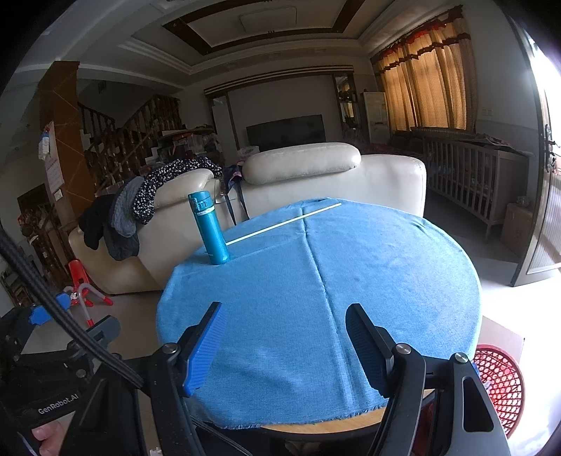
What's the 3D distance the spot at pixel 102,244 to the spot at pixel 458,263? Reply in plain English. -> Roughly 1887 mm.
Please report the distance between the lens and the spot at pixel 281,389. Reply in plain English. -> Approximately 278 mm.
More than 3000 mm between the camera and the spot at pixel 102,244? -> No
